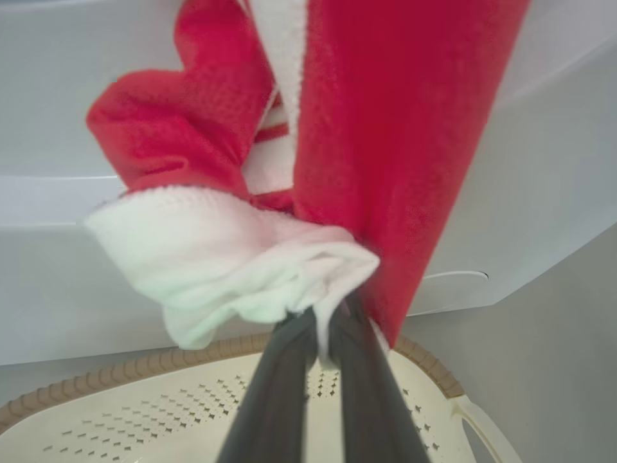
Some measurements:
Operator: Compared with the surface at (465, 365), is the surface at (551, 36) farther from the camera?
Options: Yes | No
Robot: No
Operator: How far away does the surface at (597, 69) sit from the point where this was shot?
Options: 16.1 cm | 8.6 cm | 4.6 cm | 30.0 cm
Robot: 8.6 cm
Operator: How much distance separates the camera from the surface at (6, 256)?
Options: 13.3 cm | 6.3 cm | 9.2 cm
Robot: 13.3 cm
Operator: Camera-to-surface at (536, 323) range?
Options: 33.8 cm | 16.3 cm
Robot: 33.8 cm
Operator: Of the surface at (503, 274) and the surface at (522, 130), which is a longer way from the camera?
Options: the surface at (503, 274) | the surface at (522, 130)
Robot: the surface at (503, 274)
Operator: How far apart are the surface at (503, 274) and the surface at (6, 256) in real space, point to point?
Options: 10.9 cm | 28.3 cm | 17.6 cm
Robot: 28.3 cm
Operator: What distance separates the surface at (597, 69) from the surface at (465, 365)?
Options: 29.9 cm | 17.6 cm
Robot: 29.9 cm
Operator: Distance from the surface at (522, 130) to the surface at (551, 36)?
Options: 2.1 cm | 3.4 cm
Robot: 3.4 cm
